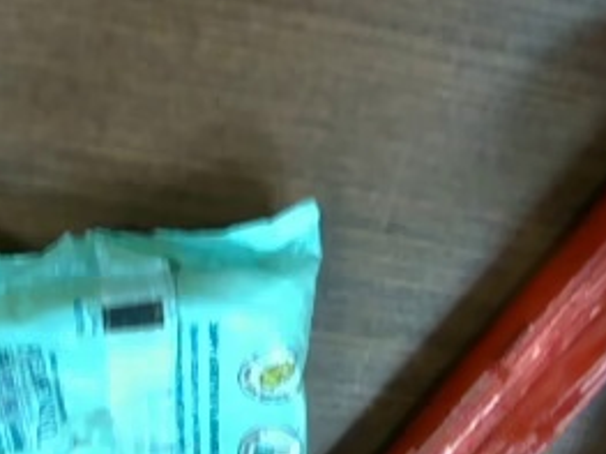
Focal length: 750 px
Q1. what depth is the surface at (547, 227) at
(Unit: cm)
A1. ~16.7 centimetres

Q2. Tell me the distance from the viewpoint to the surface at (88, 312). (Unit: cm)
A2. ~11.9 centimetres

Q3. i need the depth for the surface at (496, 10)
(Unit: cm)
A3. ~14.4 centimetres

